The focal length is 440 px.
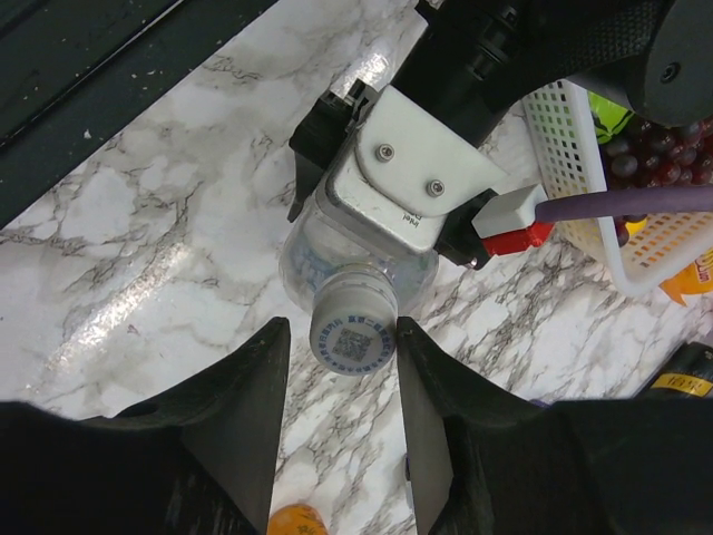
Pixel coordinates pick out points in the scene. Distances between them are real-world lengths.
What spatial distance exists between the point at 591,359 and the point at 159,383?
1.688ft

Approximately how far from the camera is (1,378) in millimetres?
312

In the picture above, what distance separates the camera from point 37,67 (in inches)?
10.87

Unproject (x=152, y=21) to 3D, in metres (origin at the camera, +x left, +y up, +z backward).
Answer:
(0.141, 0.169, -0.295)

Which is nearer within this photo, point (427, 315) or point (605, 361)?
point (427, 315)

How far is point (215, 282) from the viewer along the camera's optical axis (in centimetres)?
35.4

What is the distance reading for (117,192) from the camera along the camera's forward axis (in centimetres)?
31.1

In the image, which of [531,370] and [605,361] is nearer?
[531,370]

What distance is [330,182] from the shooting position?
13.6 centimetres

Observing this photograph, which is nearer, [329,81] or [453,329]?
[329,81]

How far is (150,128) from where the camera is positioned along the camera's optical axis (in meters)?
0.31

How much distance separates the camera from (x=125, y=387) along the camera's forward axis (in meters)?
0.35

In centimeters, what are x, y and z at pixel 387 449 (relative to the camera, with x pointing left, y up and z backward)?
(-3.0, -19.5, -47.2)

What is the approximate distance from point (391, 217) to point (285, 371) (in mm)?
59

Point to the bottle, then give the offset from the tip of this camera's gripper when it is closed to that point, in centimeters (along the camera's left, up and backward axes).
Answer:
(303, 265), offset (1.7, 2.1, -2.9)

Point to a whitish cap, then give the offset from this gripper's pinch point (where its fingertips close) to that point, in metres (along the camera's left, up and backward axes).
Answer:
(352,334), offset (-0.004, -0.002, 0.004)

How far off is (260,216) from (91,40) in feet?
0.53

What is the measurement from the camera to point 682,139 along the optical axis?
0.37m

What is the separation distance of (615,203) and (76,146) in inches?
12.81
